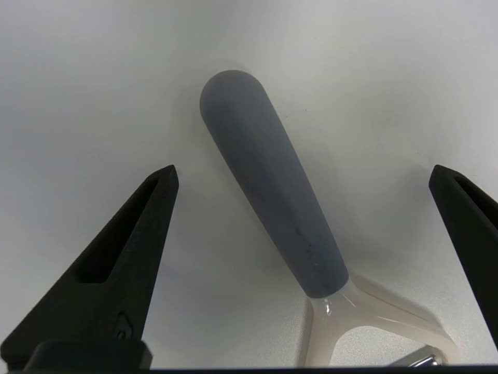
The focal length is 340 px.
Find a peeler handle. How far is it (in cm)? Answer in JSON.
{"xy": [237, 110], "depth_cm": 11.4}
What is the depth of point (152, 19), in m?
0.13
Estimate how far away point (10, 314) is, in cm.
13.3
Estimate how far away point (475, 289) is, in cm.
9.5
